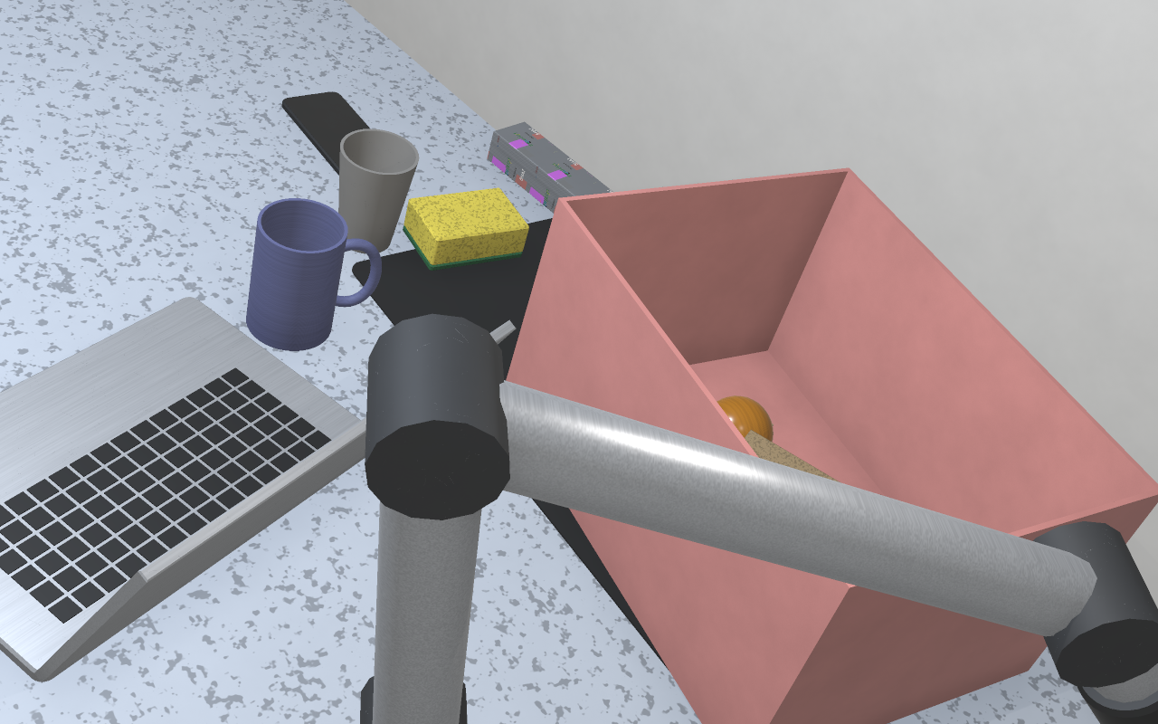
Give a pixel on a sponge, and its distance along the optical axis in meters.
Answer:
(465,228), 1.324 meters

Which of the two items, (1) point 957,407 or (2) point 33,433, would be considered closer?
(2) point 33,433

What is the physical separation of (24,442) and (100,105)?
0.488m

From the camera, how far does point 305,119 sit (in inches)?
57.27

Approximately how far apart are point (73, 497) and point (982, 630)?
2.217 ft

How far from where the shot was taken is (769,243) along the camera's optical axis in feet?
4.066

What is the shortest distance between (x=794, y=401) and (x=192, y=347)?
0.556 m

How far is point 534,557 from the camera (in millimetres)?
1092

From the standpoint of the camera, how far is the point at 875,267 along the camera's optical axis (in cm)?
120.8

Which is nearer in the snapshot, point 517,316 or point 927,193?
point 517,316

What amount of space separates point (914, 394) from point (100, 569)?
67.6 cm

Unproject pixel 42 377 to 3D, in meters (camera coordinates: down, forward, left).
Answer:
(0.013, 1.090, 0.426)

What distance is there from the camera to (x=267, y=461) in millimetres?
1083

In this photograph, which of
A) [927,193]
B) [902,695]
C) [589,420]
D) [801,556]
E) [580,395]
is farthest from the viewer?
[927,193]

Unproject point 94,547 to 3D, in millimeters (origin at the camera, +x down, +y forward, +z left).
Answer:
(133, 982, 347)

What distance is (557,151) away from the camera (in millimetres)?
1470

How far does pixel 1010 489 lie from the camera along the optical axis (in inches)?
43.72

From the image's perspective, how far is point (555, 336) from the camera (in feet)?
3.655

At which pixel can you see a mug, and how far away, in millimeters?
(301, 279), 1147 millimeters
